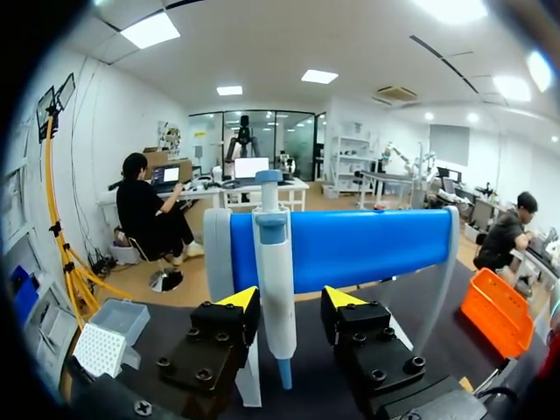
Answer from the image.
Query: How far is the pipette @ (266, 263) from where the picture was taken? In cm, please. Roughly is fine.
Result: The camera is 11 centimetres from the pipette @ (266, 263).
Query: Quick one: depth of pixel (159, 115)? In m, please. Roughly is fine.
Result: The camera is 2.77 metres from pixel (159, 115).
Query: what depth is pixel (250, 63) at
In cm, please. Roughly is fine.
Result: Roughly 229 centimetres.
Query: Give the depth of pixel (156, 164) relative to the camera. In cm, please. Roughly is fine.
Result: Estimated at 259 centimetres.
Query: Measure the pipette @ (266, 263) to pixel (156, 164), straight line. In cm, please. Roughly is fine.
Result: Roughly 356 centimetres in a straight line.
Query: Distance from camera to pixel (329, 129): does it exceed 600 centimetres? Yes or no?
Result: No
